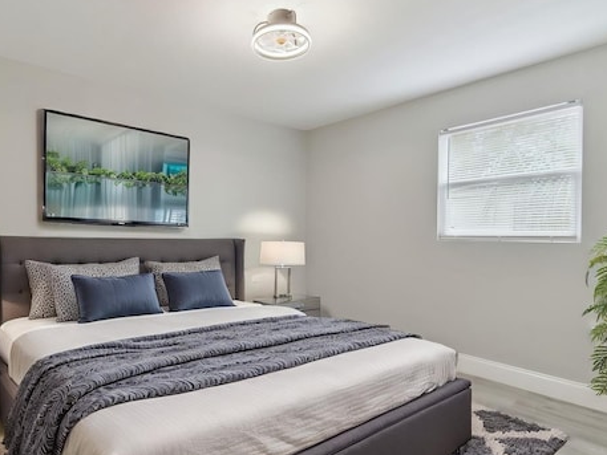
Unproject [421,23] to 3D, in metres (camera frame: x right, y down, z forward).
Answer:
(0.72, -1.27, 2.70)

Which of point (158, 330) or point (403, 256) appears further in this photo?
point (403, 256)

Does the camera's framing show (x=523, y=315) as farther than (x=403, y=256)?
No

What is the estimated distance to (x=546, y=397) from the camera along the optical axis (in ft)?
10.7

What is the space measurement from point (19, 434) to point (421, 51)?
3.29 metres

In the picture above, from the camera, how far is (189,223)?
4008 millimetres

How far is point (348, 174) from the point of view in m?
4.72

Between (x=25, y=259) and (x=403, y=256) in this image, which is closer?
(x=25, y=259)

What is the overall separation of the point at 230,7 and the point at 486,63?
205 centimetres

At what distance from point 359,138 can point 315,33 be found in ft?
6.34

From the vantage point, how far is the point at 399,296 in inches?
166

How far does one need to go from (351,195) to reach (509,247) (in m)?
1.70

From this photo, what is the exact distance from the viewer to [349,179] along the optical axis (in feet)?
15.4

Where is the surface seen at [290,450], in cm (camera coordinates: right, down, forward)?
(-5, 83, 151)

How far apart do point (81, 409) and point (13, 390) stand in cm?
122

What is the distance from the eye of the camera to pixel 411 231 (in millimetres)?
4154

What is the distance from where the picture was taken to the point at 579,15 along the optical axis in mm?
2713

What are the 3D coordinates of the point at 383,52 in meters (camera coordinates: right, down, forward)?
(0.56, -1.26, 3.09)

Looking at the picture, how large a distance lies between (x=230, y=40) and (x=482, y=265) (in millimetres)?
2713

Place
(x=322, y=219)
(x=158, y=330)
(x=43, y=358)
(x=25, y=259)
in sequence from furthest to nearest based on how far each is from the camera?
(x=322, y=219) > (x=25, y=259) > (x=158, y=330) > (x=43, y=358)

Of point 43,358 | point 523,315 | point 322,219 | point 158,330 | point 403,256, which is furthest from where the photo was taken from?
point 322,219

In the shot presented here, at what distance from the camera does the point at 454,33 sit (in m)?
2.86

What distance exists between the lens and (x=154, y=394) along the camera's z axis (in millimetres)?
1437
